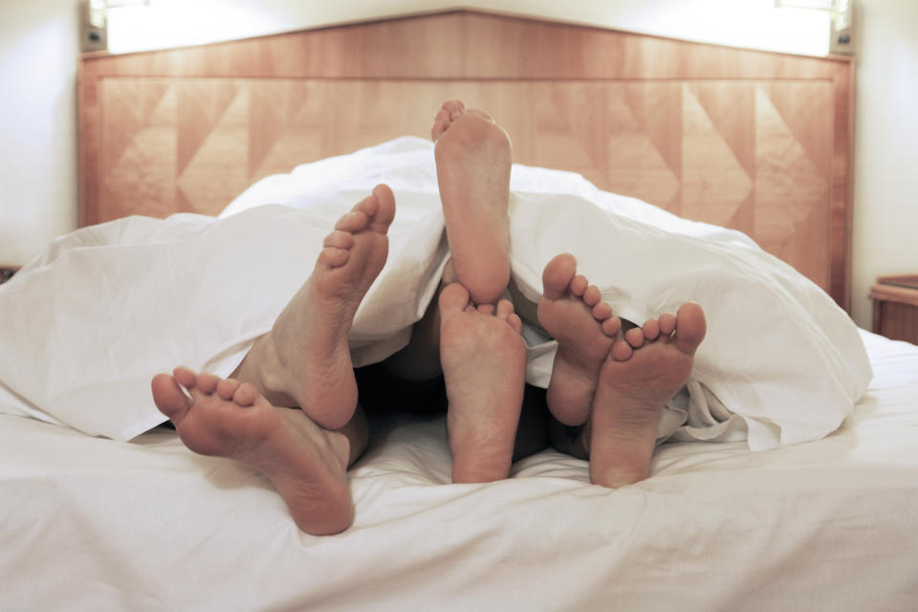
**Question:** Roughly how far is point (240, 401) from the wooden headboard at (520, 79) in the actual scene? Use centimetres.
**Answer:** 157.3

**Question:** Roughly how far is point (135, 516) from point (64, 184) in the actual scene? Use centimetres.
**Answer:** 166.2

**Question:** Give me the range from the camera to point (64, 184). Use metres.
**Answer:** 2.195

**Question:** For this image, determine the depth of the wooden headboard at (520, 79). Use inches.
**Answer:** 84.2

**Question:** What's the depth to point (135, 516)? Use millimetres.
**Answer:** 729

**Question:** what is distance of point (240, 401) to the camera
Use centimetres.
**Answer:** 70.1

